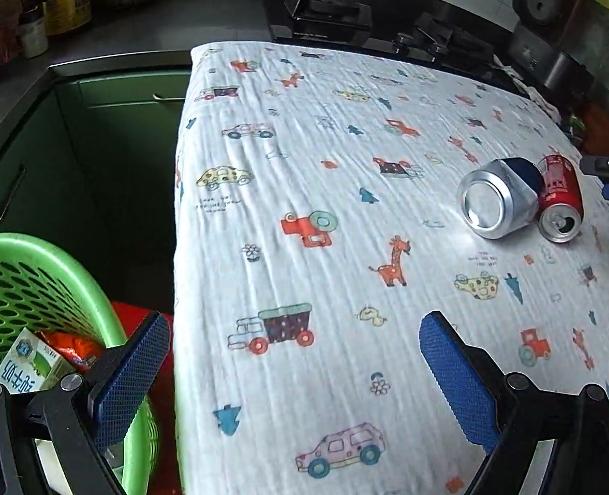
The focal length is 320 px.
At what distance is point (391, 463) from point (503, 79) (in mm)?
990

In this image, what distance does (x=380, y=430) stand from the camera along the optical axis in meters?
0.170

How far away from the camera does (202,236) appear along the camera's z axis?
226mm

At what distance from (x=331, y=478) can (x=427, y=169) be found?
30.0cm

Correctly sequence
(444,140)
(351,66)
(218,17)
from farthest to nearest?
(218,17), (351,66), (444,140)

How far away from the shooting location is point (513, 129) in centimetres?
45.5

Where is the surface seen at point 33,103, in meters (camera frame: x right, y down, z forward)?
(-0.468, -0.239, 0.358)

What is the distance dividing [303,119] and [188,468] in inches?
13.20

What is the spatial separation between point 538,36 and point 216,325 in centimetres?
115.2

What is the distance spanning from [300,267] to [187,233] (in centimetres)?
8.8

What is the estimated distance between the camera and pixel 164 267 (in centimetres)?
92.9

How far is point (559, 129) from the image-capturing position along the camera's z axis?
54.8cm

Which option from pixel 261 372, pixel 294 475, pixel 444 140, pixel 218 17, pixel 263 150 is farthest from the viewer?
pixel 218 17

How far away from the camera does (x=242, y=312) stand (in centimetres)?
20.0

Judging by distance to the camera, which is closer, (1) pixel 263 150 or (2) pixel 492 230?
(2) pixel 492 230

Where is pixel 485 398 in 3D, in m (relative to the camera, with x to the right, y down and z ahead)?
(0.047, 0.040, 0.067)

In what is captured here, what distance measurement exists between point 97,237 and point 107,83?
0.393 m

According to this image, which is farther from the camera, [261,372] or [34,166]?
[34,166]

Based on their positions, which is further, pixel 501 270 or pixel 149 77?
pixel 149 77

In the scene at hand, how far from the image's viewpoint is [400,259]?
246mm

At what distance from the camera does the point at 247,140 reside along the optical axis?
296 millimetres

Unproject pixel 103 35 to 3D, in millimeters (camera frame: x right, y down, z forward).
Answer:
(-422, -436, 457)

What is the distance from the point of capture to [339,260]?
23.5 cm
